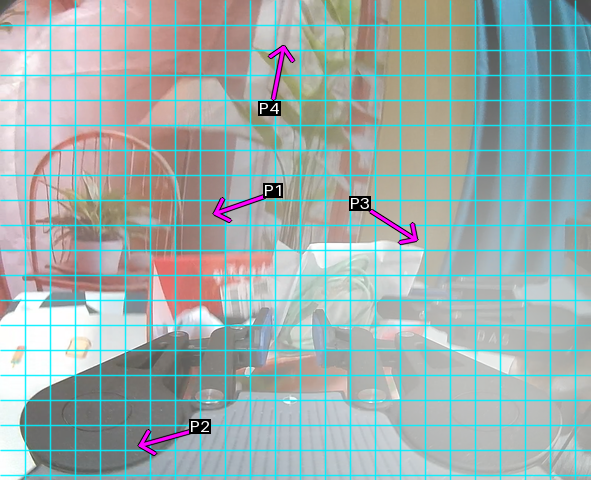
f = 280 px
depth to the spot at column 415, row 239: 780 millimeters
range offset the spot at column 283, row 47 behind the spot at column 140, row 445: 498 millimeters
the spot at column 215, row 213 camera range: 642 millimeters
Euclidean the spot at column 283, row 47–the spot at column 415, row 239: 654 millimeters
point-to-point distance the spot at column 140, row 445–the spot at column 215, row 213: 633 millimeters
